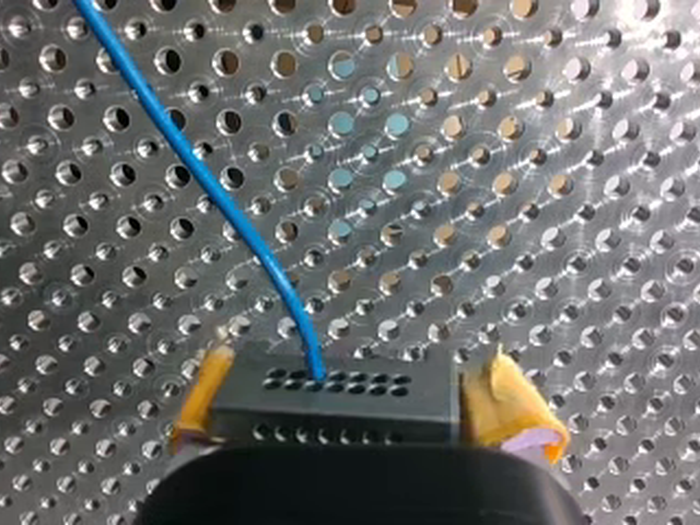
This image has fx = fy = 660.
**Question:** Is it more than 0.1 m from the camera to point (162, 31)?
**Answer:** yes

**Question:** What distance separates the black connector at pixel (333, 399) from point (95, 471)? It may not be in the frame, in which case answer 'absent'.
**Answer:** 0.222 m

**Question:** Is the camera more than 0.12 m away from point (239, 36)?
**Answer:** yes

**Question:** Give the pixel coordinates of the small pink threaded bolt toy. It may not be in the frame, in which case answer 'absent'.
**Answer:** absent

